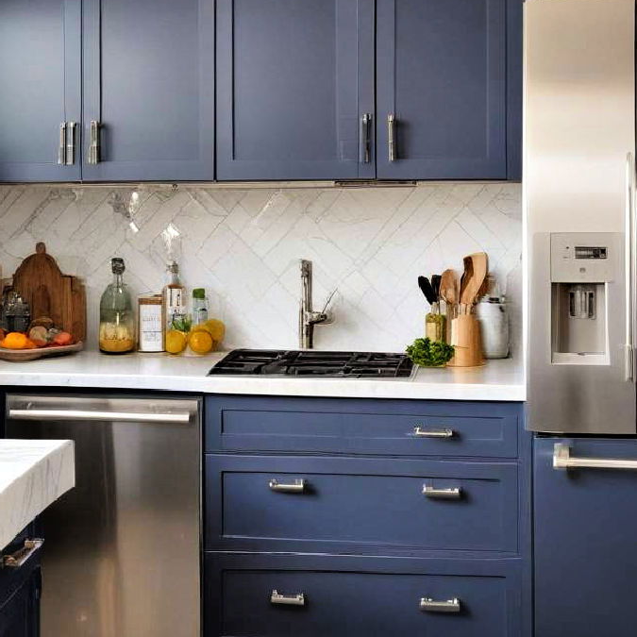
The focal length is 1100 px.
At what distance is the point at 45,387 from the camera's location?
332 cm

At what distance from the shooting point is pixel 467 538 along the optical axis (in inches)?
126

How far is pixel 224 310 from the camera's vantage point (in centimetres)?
390

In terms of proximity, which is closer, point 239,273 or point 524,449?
point 524,449

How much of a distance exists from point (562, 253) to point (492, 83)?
2.09ft

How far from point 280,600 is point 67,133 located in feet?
5.26

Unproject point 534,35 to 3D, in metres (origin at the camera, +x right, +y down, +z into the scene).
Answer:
(0.59, -0.77, 3.00)

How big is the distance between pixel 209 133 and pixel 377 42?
593 millimetres

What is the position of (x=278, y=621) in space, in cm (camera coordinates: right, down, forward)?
(-12, 89, 328)

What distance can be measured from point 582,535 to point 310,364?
97 cm

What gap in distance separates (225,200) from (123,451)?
103 centimetres

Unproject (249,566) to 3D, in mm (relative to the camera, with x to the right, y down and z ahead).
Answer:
(-204, 731, 3279)

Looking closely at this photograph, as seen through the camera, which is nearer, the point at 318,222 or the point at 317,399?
the point at 317,399

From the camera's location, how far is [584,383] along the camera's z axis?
9.96ft

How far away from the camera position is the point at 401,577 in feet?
10.6

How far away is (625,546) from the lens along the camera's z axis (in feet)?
10.1

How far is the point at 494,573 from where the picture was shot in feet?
10.5

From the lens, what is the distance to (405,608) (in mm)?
3236

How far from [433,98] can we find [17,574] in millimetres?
1904

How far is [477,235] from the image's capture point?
375cm
